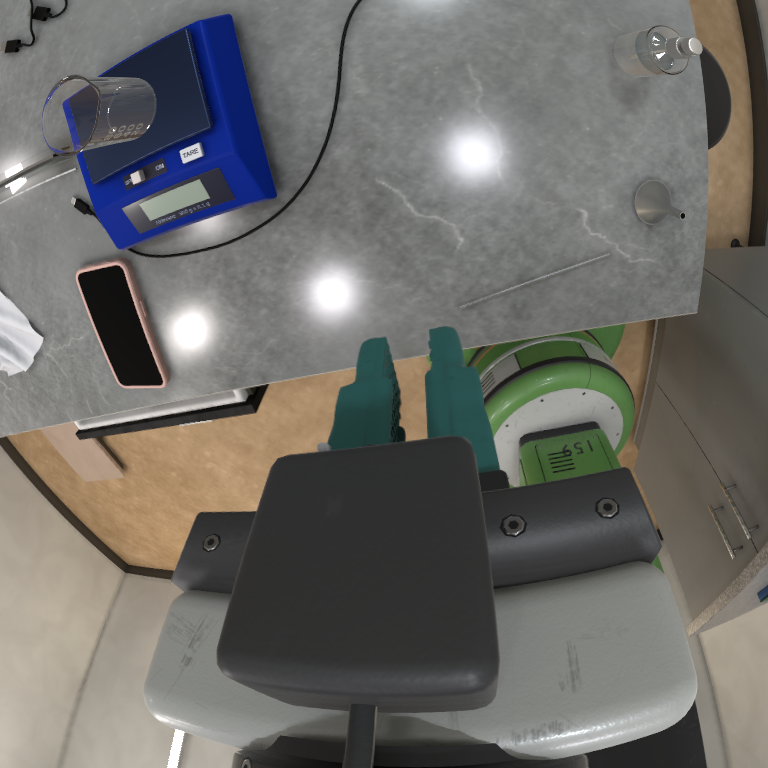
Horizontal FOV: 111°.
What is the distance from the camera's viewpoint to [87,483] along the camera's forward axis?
1.919 m

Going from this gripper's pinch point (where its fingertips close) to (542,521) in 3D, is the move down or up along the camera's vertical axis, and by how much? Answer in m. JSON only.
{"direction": "down", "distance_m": 0.033}

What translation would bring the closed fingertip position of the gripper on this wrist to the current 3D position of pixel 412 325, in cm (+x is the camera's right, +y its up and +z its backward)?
(1.4, 4.5, -20.3)

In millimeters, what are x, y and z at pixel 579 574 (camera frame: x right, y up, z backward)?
(32, -32, -55)

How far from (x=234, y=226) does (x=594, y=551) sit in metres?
0.344

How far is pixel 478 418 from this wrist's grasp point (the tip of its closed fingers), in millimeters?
60

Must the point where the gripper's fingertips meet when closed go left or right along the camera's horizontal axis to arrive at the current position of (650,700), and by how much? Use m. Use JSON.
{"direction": "right", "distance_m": 0.024}

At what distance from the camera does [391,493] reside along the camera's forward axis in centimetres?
4.9

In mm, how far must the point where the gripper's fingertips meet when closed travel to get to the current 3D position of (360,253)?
196

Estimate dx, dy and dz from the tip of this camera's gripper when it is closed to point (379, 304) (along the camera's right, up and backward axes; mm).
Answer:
(-16, 62, -192)

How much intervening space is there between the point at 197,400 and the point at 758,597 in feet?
4.812

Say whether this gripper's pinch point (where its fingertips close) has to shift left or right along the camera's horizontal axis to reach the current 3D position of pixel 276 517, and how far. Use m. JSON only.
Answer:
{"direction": "left", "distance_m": 0.026}

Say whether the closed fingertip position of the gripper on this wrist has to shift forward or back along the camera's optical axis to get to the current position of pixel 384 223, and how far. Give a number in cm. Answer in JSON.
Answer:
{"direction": "forward", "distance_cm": 14.8}

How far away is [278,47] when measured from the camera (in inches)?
8.57

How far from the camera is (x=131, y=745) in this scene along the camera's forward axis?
1.367 m

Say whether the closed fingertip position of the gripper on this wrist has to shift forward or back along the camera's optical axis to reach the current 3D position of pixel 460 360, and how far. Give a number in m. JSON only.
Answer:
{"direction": "back", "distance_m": 0.029}

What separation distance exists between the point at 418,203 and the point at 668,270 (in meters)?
0.249

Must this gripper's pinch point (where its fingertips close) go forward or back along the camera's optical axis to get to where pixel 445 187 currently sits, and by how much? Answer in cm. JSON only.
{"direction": "forward", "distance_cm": 12.7}

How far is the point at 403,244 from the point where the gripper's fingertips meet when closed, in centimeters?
19.1

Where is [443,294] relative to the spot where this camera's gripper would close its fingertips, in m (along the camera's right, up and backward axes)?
(0.040, 0.070, -0.183)
